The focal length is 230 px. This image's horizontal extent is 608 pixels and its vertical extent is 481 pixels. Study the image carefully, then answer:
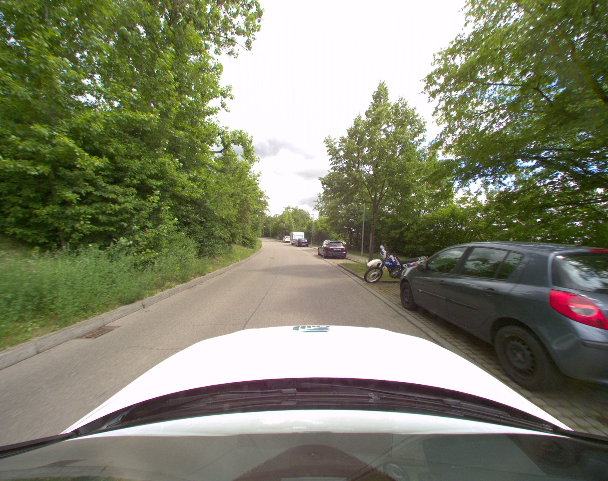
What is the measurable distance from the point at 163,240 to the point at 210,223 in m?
4.00

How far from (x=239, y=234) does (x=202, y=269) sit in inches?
252

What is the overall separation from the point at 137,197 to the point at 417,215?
17807 millimetres

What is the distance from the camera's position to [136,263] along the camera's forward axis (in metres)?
5.94

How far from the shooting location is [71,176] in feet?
15.8

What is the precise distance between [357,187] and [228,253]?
28.4 ft

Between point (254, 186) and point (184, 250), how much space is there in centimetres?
427

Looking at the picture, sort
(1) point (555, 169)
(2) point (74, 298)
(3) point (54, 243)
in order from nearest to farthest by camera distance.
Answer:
(2) point (74, 298) < (3) point (54, 243) < (1) point (555, 169)

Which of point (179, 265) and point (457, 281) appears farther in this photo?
point (179, 265)

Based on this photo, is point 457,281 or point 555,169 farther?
point 555,169

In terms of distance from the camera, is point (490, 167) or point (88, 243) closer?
point (88, 243)

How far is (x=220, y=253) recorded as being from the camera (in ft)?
39.2

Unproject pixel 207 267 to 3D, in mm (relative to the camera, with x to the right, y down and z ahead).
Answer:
(-3878, 1062, 8790)

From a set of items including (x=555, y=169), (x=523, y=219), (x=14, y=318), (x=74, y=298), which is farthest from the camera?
(x=523, y=219)

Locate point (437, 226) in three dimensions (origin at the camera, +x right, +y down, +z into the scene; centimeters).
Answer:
(841, -83, 1486)

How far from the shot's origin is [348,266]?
1172cm

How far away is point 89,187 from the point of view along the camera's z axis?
531 centimetres

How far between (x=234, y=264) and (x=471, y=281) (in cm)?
1141

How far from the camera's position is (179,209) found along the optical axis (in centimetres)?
810

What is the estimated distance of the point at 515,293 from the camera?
7.96 ft

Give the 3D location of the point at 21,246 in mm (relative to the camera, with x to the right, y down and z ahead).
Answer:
(-6284, 147, 4980)

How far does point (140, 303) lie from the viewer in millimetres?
5096

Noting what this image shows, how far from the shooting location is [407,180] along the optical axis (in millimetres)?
9385
